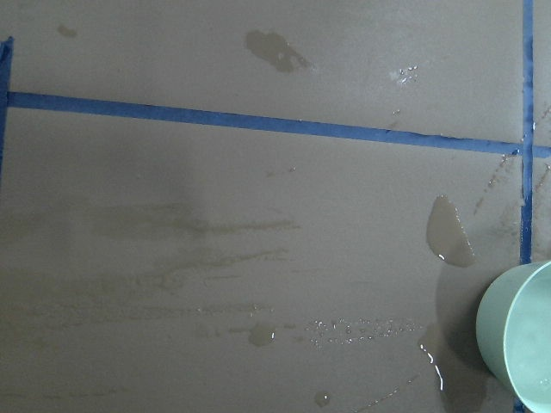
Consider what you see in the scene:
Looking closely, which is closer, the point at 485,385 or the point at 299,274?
the point at 299,274

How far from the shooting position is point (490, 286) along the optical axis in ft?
1.030

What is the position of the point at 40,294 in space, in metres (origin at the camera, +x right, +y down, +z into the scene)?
(-0.152, 0.055, 0.257)

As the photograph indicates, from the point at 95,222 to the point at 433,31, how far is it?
29.3 cm

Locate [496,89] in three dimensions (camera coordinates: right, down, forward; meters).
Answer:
(0.181, -0.099, 0.329)

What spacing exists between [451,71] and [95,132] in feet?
0.897

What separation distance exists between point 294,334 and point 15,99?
0.806ft

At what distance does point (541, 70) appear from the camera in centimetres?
33.8

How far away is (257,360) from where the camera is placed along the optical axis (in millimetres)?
283

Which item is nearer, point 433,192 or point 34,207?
point 34,207

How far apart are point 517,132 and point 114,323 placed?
344 mm

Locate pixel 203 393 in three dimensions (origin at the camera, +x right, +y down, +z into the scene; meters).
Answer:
(-0.050, 0.127, 0.274)

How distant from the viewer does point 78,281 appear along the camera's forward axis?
0.262 m

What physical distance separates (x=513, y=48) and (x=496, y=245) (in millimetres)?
166

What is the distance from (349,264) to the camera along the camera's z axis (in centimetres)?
29.9

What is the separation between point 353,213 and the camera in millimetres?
301

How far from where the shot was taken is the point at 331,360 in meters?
0.293

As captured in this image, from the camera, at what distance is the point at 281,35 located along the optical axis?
0.968 ft

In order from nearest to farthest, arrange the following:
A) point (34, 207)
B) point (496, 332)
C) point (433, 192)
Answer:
point (34, 207) → point (496, 332) → point (433, 192)

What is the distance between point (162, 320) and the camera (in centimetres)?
27.1

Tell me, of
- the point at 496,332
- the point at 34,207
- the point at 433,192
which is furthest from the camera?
the point at 433,192

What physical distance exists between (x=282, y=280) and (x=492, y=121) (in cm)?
21.5
